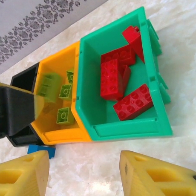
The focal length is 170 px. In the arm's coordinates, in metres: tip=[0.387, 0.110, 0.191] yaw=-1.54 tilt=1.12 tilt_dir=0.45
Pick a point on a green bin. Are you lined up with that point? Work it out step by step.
Green bin: at (130, 128)
Spot straight below the gripper: (173, 174)
Gap right in the image ≈ -0.030 m
Gap up in the image ≈ 0.058 m
Image right, in the arm's axes = (cos(yaw), sin(yaw)) = (cos(-1.54), sin(-1.54)) = (0.031, -1.000)
Image up, in the arm's axes = (-sin(yaw), cos(yaw)) = (1.000, 0.031)
Move = gap right × image right + gap up × image up = -0.030 × (0.031, -1.000) + 0.058 × (1.000, 0.031) = (0.057, 0.032) m
Target = tip + move = (0.387, 0.110) + (0.057, 0.032) = (0.444, 0.142) m
Distance to move = √(0.057² + 0.032²) = 0.065 m
Lined up (within 0.02 m)? 0.065 ≥ 0.02, so no
